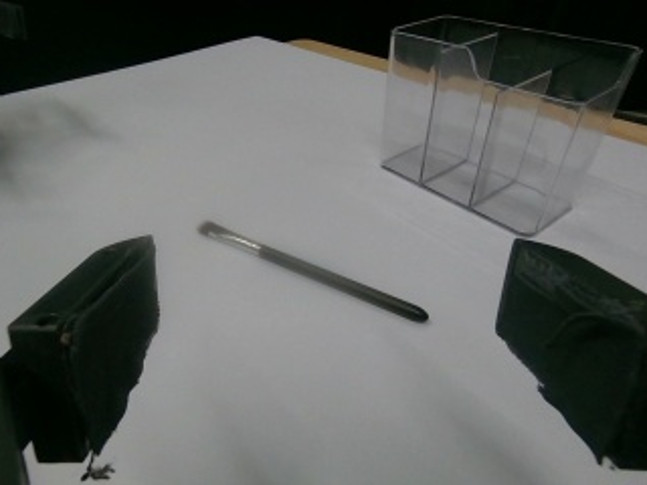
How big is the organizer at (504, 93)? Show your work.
Physical span ≈ 13.2 cm
Opposite edges: (385, 108), (596, 144)
Apparent span = sqrt((596 - 385)^2 + (144 - 108)^2) = 214 px
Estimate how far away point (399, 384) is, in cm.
19.5
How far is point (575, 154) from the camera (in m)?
0.242
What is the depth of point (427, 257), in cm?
26.1
